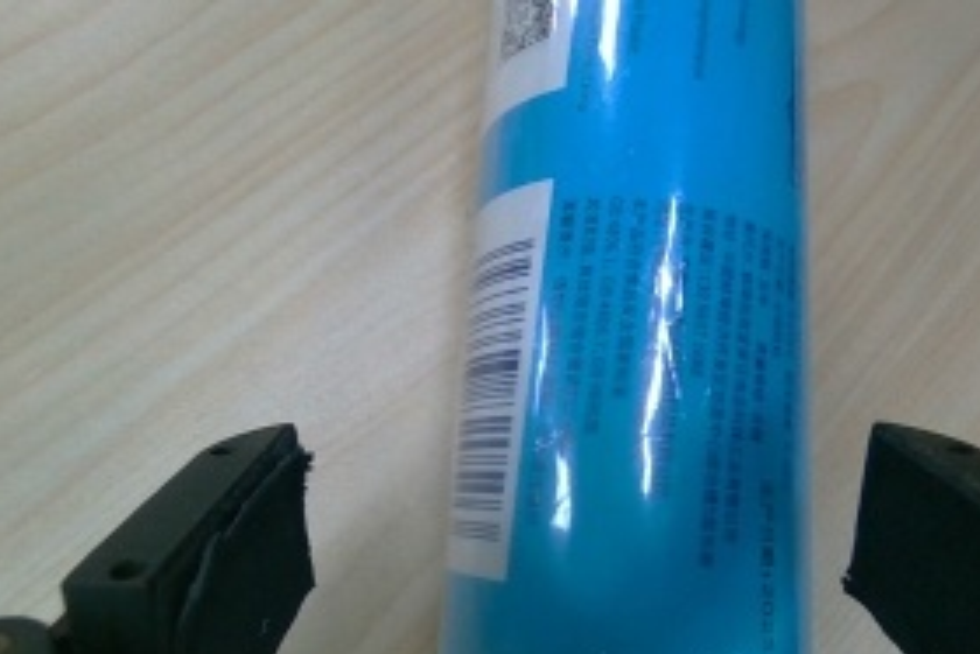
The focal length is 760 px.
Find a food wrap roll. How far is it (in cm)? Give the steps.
Location: (631, 421)
Opposite edges: (460, 419), (803, 419)
Span in the image = 803 - 460 = 343 px
Physical span ≈ 5.0 cm
Depth = focal length × physical span / span in the image = 760 × 5.0 / 343 = 11.1 cm
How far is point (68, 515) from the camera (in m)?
0.14
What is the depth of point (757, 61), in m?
0.12
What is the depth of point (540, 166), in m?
0.12
